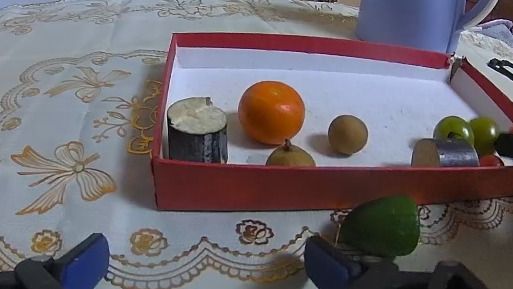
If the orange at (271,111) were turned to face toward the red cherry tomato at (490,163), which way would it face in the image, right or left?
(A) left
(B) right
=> B
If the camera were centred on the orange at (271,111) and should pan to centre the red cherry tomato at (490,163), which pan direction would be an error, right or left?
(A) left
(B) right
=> A
